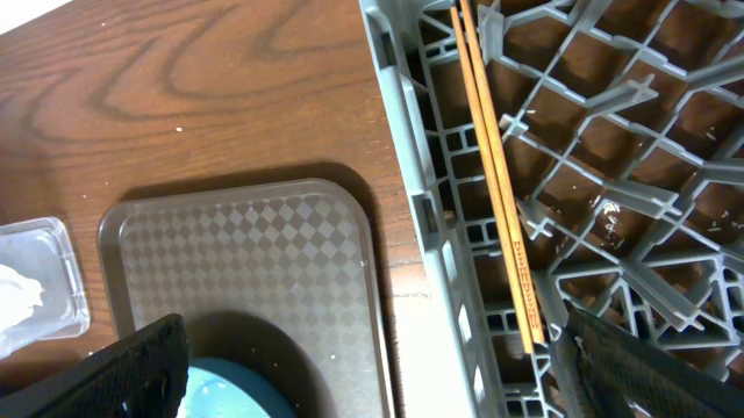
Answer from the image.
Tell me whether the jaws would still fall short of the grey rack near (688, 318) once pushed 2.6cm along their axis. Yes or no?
yes

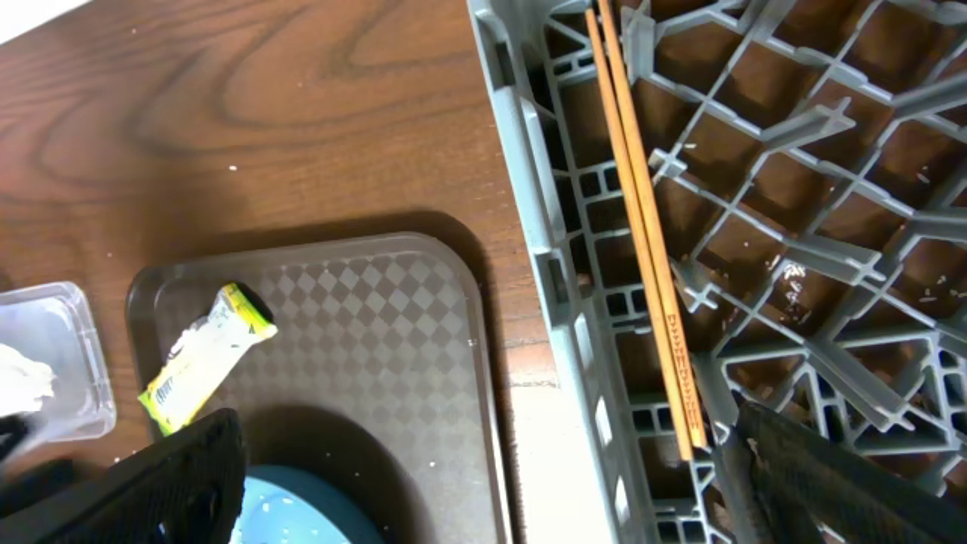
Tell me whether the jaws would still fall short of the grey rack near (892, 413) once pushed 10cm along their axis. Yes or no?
no

